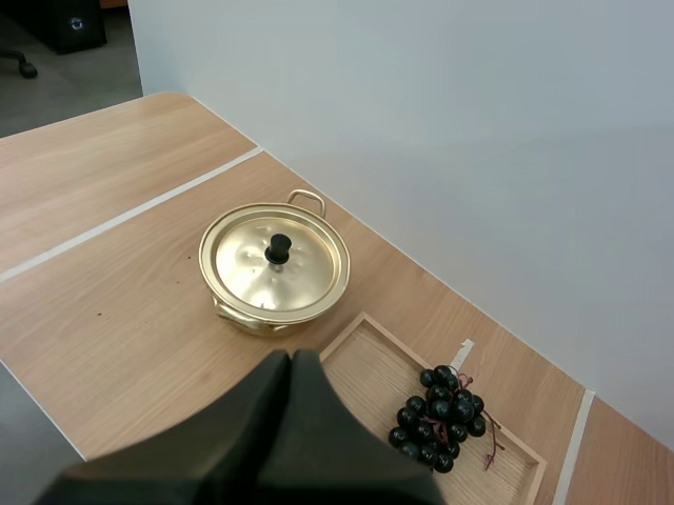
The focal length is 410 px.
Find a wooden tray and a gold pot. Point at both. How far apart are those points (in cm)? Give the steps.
Wooden tray: at (373, 370), depth ~ 47.3 cm
Gold pot: at (275, 262), depth ~ 45.0 cm
Gap across the image ~ 16.7 cm
Depth gap = 47.3 - 45.0 = 2.3 cm
Distance = sqrt(gap across the image**2 + depth gap**2) = sqrt(16.7**2 + 2.3**2) = 16.9 cm
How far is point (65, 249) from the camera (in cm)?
48.3
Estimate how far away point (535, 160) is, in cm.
42.9
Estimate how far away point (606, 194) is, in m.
0.404
